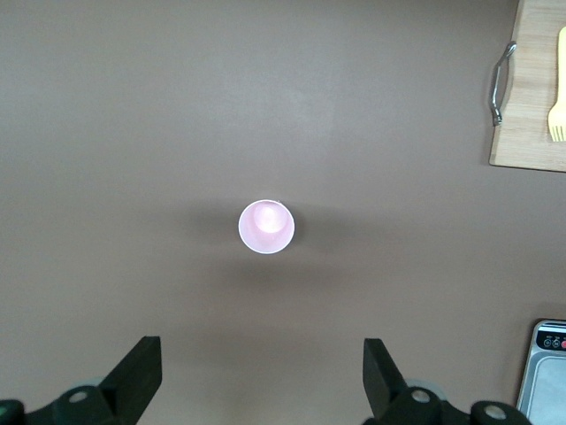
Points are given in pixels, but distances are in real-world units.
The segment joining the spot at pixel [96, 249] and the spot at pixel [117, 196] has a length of 98 millimeters.
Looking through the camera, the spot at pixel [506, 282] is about 569 millimeters away.
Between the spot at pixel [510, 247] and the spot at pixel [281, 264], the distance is 377 millimeters.
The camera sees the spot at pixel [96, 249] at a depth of 564 millimeters.
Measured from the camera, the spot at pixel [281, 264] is 566 millimeters away.
